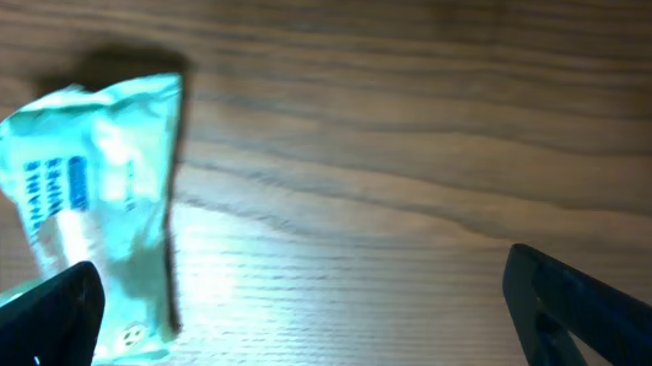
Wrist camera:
Would the hand remain short of the packet at (76,152) following a 3 inches forward move along its axis? no
What is the lateral distance, with direction, from the gripper tips to the packet at (76,152)? 2.8 inches to the left
Homework: in the wrist camera image, how far above or below the gripper axis is the packet at (76,152)? 0.5 inches up
